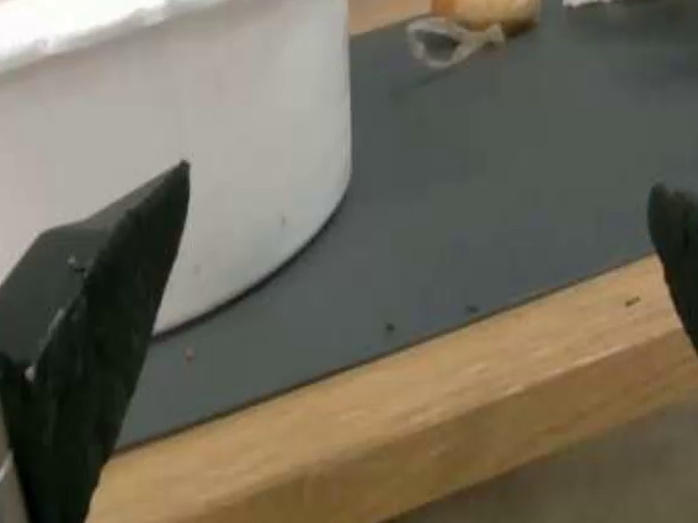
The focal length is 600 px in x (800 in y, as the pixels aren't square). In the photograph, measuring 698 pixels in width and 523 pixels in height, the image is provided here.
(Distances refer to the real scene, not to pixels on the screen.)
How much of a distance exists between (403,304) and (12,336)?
15.0 cm

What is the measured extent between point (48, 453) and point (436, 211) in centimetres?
19.8

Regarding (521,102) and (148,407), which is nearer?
(148,407)

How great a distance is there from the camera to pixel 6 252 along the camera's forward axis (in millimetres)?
207

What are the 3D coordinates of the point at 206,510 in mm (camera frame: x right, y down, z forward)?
(-40, 53, 175)

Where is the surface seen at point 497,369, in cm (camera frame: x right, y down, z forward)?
(4.6, 2.5, 18.5)

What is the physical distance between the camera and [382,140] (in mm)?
333

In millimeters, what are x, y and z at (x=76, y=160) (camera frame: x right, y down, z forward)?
(-86, -24, 190)

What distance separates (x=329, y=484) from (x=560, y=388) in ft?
0.238

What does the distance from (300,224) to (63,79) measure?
0.329 feet

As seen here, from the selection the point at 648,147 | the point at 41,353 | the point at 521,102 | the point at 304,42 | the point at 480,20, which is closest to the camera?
the point at 41,353

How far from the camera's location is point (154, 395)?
209 millimetres

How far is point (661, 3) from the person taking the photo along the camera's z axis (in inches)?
16.62

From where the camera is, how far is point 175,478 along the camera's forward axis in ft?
0.604

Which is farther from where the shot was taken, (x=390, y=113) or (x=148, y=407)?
(x=390, y=113)

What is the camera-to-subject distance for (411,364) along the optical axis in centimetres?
19.4

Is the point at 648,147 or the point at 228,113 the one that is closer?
the point at 228,113

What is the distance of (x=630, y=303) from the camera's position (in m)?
0.192

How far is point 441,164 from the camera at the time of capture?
0.968 feet

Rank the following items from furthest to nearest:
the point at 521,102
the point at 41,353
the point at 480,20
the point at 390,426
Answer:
the point at 480,20, the point at 521,102, the point at 390,426, the point at 41,353

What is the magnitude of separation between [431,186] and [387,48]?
9.04 inches

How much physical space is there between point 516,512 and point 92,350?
3.814 ft

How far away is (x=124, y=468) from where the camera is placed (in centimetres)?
19.1
